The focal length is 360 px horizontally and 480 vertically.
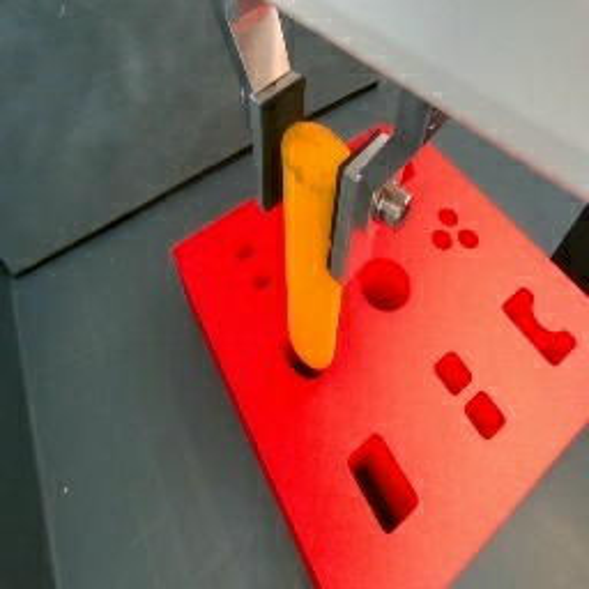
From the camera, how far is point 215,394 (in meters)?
0.274

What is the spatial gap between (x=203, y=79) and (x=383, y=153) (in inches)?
12.00

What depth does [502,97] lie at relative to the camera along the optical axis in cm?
6.2

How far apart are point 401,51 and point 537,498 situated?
0.846ft

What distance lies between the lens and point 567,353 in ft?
0.770

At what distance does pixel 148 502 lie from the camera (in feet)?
0.791

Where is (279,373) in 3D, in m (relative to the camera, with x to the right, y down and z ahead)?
(-0.005, 0.036, 0.226)

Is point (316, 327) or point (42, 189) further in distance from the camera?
point (42, 189)

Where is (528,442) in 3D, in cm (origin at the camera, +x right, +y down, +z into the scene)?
(13.7, 6.2, 20.3)

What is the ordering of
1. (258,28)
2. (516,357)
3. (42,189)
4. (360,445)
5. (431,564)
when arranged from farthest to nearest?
(42,189) > (516,357) > (360,445) > (431,564) > (258,28)

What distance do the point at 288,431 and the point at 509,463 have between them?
4.88 inches

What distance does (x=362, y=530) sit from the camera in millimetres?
186

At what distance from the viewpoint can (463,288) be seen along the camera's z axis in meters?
0.251

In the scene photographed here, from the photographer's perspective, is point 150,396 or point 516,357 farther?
point 150,396

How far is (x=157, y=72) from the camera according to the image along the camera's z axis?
1.133 feet

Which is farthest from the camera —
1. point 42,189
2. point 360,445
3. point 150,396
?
point 42,189

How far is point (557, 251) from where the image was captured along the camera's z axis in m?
0.299

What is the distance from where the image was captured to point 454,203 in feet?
0.939

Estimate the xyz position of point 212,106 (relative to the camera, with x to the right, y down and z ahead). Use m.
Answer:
(-0.077, -0.147, 0.369)

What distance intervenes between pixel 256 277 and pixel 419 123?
178mm

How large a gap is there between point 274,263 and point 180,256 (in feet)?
0.232

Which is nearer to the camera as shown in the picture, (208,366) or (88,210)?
(208,366)

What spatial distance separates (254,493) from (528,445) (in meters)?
0.168
